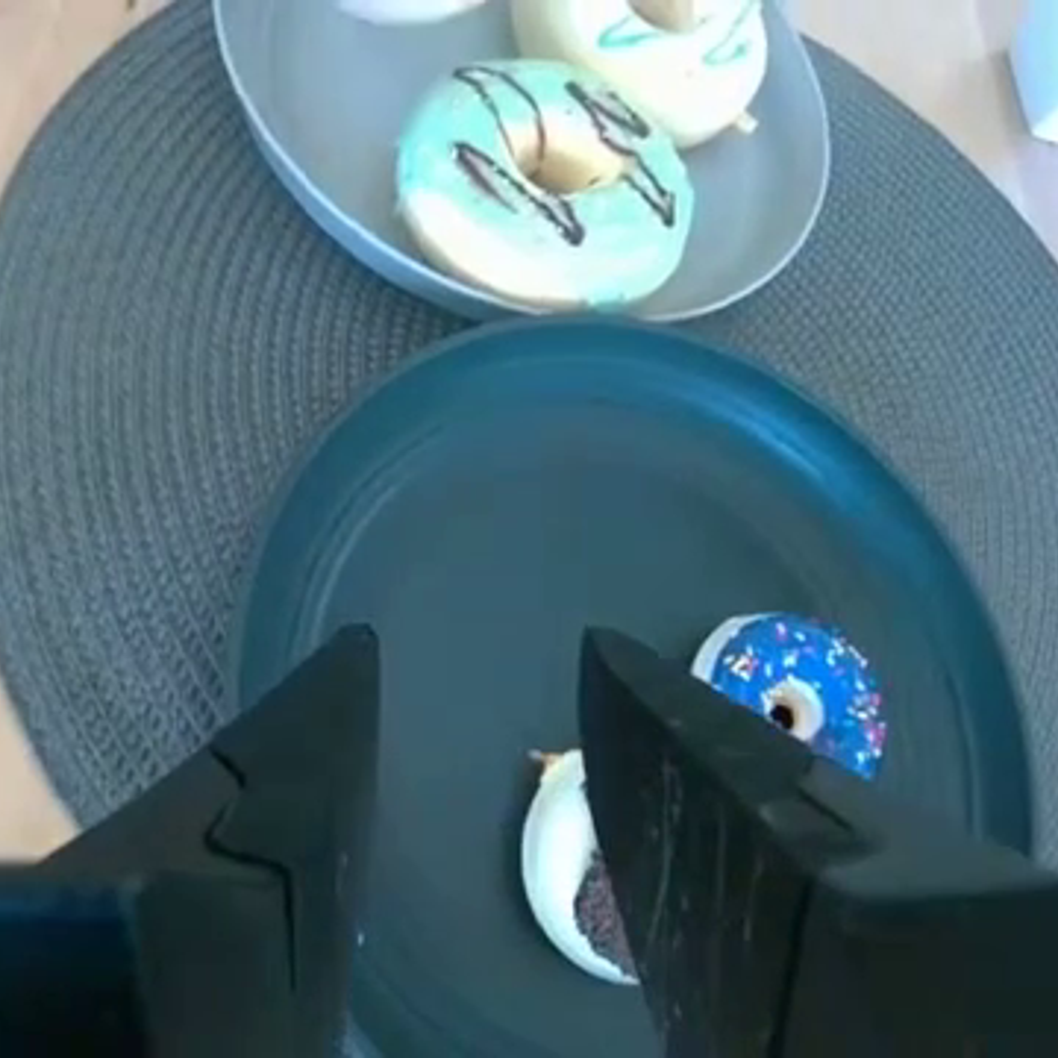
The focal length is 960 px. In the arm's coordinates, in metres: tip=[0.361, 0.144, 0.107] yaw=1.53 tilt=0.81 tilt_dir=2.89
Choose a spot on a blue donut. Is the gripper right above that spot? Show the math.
Blue donut: pixel (789, 692)
Going straight down, the gripper lands at: (332, 826)
Error right in the image ≈ 0.105 m
Error up in the image ≈ 0.030 m
Image right, in the arm's axes = (cos(yaw), sin(yaw)) = (cos(1.53), sin(1.53)) = (0.041, 0.999)
Image up, in the arm's axes = (-sin(yaw), cos(yaw)) = (-0.999, 0.041)
Move = error right · image right + error up · image up = 0.105 · (0.041, 0.999) + 0.030 · (-0.999, 0.041) = (-0.026, 0.106) m
Goal = tip + move = (0.361, 0.144) + (-0.026, 0.106) = (0.335, 0.250) m
Length of the move = √((-0.026)² + 0.106²) = 0.109 m
Lined up (within 0.02 m)? 0.109 ≥ 0.02, so no
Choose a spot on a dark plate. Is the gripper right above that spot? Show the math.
Dark plate: pixel (430, 530)
Going straight down, the gripper lands at: (332, 826)
Error right in the image ≈ 0.021 m
Error up in the image ≈ 0.071 m
Image right, in the arm's axes = (cos(yaw), sin(yaw)) = (cos(1.53), sin(1.53)) = (0.041, 0.999)
Image up, in the arm's axes = (-sin(yaw), cos(yaw)) = (-0.999, 0.041)
Move = error right · image right + error up · image up = 0.021 · (0.041, 0.999) + 0.071 · (-0.999, 0.041) = (-0.070, 0.024) m
Goal = tip + move = (0.361, 0.144) + (-0.070, 0.024) = (0.291, 0.168) m
Length of the move = √((-0.070)² + 0.024²) = 0.074 m
Lined up (within 0.02 m)? 0.074 ≥ 0.02, so no
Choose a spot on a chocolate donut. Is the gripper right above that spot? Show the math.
Chocolate donut: pixel (574, 862)
Going straight down, the gripper lands at: (332, 826)
Error right in the image ≈ 0.049 m
Error up in the image ≈ -0.008 m
Image right, in the arm's axes = (cos(yaw), sin(yaw)) = (cos(1.53), sin(1.53)) = (0.041, 0.999)
Image up, in the arm's axes = (-sin(yaw), cos(yaw)) = (-0.999, 0.041)
Move = error right · image right + error up · image up = 0.049 · (0.041, 0.999) + (-0.008) · (-0.999, 0.041) = (0.010, 0.049) m
Goal = tip + move = (0.361, 0.144) + (0.010, 0.049) = (0.371, 0.193) m
Length of the move = √(0.010² + 0.049²) = 0.050 m
Lined up (within 0.02 m)? 0.050 ≥ 0.02, so no
